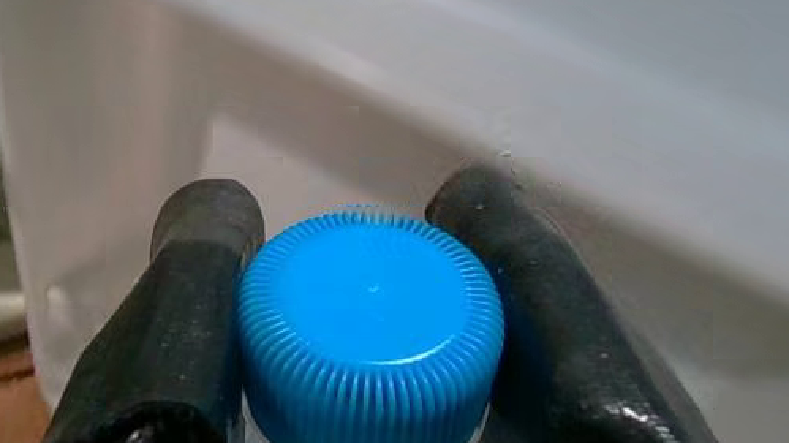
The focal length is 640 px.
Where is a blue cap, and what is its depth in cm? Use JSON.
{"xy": [373, 325], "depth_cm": 6.6}
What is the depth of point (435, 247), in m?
0.07
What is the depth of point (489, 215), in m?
0.08
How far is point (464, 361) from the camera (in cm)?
6.4
